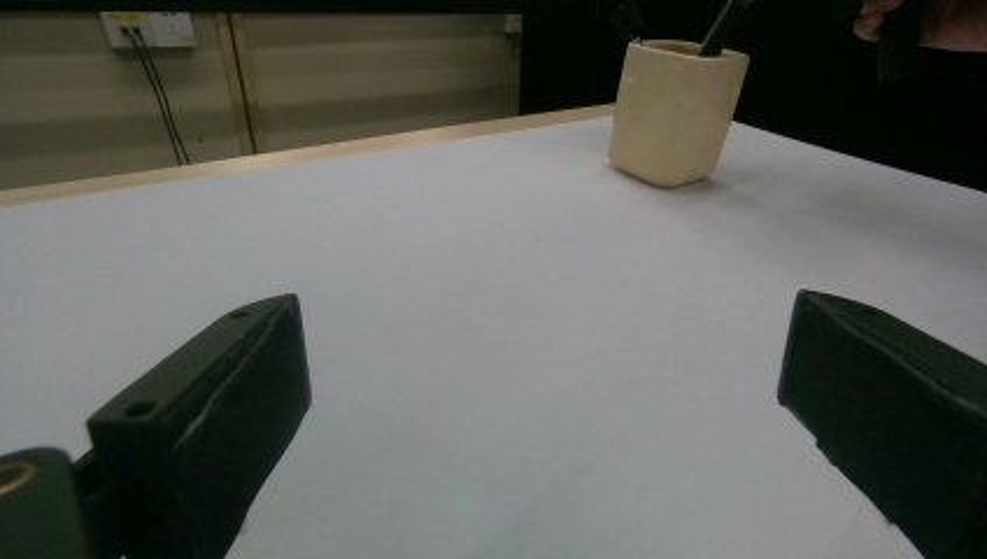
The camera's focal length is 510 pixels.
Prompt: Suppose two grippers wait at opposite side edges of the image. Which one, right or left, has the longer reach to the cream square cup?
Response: Left

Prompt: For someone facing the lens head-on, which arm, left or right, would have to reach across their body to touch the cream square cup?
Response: Right

